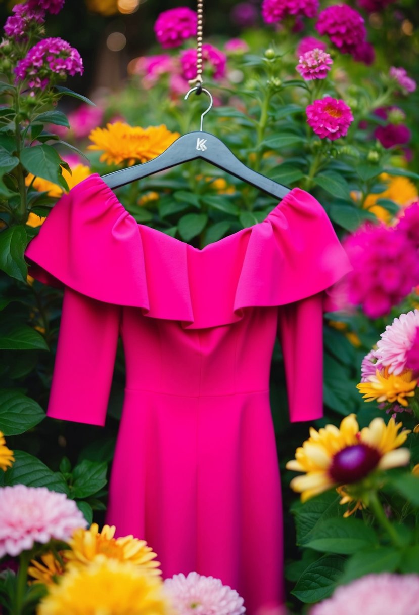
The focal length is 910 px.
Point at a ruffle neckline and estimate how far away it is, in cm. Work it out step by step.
Pixel: (180, 267)
Edges: (25, 252), (350, 267)
Apparent size = sqrt((350 - 25)**2 + (267 - 252)**2) = 325 px
True size ~ 65.1 cm
Depth = focal length * true size / apparent size = 910 * 65.1 / 325 = 182.3 cm
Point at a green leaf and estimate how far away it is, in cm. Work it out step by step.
Pixel: (341, 536)
Edges: (305, 538), (375, 534)
Apparent size = sqrt((375 - 305)**2 + (538 - 534)**2) = 70 px
True size ~ 11.2 cm
Depth = focal length * true size / apparent size = 910 * 11.2 / 70 = 145.6 cm
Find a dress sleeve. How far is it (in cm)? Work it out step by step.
Pixel: (83, 359)
Edges: (77, 422), (90, 298)
Apparent size = sqrt((90 - 77)**2 + (422 - 298)**2) = 125 px
True size ~ 25.1 cm
Depth = focal length * true size / apparent size = 910 * 25.1 / 125 = 182.7 cm
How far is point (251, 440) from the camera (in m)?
1.848
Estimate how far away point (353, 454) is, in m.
1.426
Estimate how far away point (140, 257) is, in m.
1.801
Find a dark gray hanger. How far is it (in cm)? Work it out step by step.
Pixel: (192, 152)
Edges: (102, 176), (288, 189)
Apparent size = sqrt((288 - 102)**2 + (189 - 176)**2) = 186 px
True size ~ 38.3 cm
Depth = focal length * true size / apparent size = 910 * 38.3 / 186 = 187.4 cm
